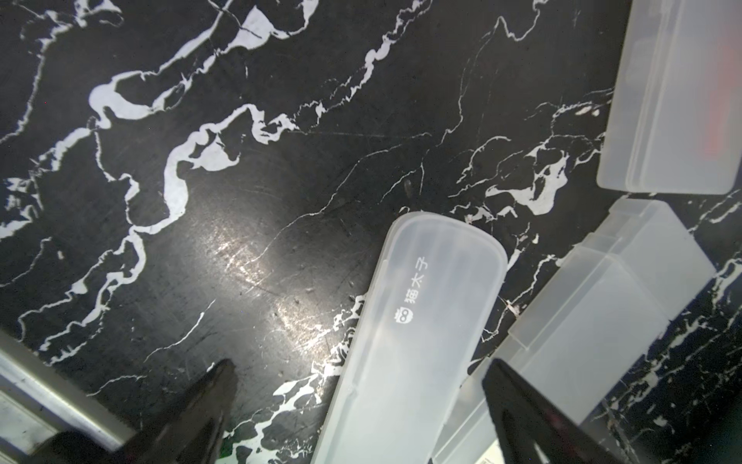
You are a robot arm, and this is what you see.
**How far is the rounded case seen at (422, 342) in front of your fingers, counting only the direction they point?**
4.7 cm

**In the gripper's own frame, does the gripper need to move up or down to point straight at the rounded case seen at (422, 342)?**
down

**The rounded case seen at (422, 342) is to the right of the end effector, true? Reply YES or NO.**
YES

